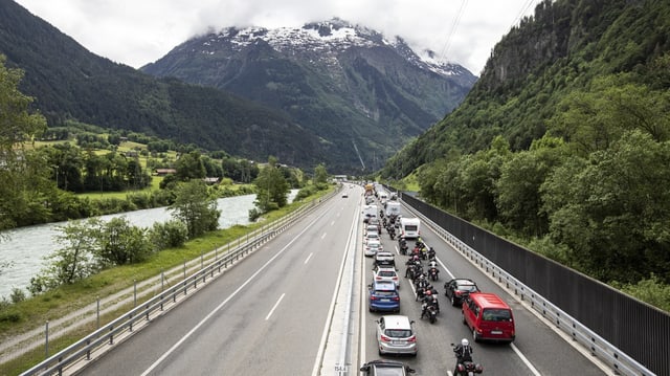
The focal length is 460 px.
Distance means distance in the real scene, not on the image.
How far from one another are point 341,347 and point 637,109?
36071mm

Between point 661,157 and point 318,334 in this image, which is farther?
point 661,157

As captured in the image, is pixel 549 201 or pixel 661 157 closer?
pixel 661 157

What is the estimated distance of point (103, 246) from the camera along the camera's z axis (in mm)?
37469

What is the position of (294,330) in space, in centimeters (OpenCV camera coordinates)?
(-166, 586, 1888)

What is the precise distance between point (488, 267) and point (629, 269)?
898 cm

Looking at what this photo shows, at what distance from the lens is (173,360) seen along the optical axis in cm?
1545

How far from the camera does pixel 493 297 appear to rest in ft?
62.6

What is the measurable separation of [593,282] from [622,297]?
2.10 metres

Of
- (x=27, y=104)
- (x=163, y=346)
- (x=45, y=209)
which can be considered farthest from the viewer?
(x=45, y=209)

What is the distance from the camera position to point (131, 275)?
32469 mm

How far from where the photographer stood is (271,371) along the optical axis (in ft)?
47.6

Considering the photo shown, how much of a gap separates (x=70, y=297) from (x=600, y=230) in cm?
2994

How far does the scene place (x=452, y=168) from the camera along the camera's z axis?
2707 inches

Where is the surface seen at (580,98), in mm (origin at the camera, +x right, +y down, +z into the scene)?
(26610, -9645, 49719)

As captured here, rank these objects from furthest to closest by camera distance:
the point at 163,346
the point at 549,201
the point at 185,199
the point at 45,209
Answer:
the point at 185,199 → the point at 45,209 → the point at 549,201 → the point at 163,346

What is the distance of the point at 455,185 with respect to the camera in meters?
64.1

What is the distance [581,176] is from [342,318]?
1633 centimetres

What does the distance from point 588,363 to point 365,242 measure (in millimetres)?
26651

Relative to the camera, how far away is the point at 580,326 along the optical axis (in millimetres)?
17484

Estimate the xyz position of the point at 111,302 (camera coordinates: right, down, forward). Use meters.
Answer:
(-11.97, 6.11, 24.56)

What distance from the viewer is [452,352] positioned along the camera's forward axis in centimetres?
1670

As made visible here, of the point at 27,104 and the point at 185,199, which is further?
the point at 185,199
